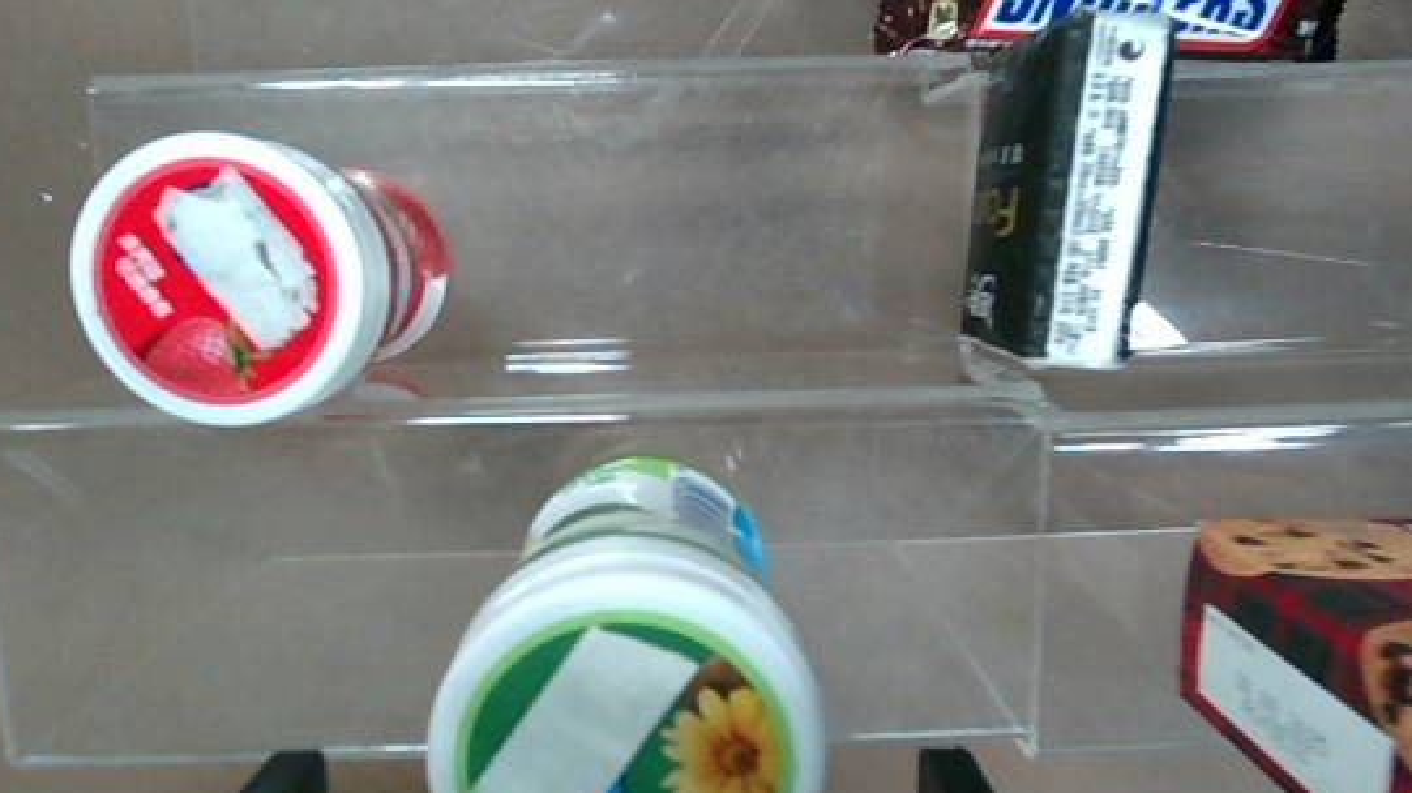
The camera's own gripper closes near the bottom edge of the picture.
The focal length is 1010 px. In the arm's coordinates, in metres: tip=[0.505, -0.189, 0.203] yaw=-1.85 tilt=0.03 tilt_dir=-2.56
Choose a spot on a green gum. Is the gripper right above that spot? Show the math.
Green gum: pixel (627, 731)
Where the gripper would land: (627, 761)
Error right in the picture ≈ 0.001 m
Error up in the picture ≈ 0.015 m
Picture right, in the arm's axes = (cos(yaw), sin(yaw)) = (cos(-1.85), sin(-1.85)) = (-0.276, -0.961)
Picture up, in the arm's axes = (-sin(yaw), cos(yaw)) = (0.961, -0.276)
Move = error right × picture right + error up × picture up = 0.001 × (-0.276, -0.961) + 0.015 × (0.961, -0.276) = (0.014, -0.005) m
Target = tip + move = (0.505, -0.189) + (0.014, -0.005) = (0.519, -0.194) m
Length of the move = √(0.014² + (-0.005)²) = 0.015 m
Lined up (within 0.02 m)? 0.015 < 0.02, so yes
